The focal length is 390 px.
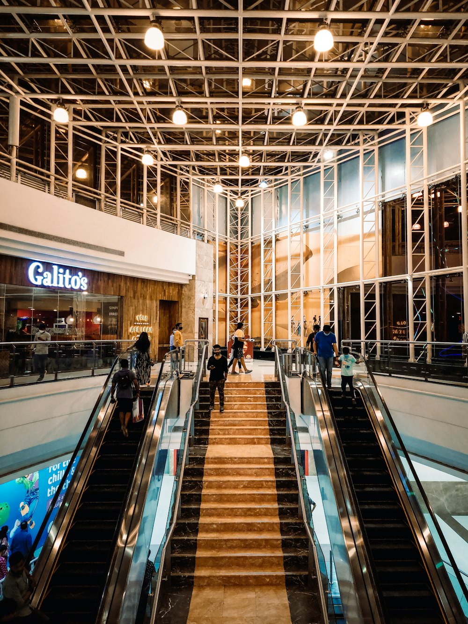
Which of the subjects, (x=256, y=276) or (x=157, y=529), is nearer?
(x=157, y=529)

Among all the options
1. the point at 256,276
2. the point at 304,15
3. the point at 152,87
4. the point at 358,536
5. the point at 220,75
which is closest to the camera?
the point at 358,536

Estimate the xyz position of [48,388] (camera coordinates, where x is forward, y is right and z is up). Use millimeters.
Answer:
(9117, -4299, -1767)

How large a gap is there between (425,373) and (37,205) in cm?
1187

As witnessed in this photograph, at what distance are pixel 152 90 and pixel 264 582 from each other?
15.6m

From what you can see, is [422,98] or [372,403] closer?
[372,403]

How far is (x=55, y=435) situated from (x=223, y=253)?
650 inches

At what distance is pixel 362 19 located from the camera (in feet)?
35.1

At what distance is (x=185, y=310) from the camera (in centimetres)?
1927

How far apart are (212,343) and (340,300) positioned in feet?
24.1

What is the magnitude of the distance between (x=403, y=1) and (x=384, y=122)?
5.81 metres

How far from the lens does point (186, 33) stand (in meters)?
10.9

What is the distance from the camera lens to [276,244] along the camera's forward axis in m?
22.4

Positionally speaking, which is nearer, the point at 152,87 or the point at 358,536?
the point at 358,536

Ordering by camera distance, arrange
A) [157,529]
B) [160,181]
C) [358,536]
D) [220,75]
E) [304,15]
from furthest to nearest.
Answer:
1. [160,181]
2. [220,75]
3. [304,15]
4. [157,529]
5. [358,536]

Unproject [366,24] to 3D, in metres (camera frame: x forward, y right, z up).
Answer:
(10.73, 3.62, 7.85)

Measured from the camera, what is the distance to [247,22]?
11453 millimetres

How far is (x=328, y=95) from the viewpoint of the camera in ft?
47.6

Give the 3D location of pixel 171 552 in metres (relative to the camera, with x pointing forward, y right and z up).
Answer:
(6.61, -1.06, -4.03)

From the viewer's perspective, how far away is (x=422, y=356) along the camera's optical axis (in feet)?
35.6

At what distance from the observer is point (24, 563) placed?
4.76 m

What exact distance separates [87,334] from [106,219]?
4.41 meters

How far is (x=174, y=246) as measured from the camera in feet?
59.1
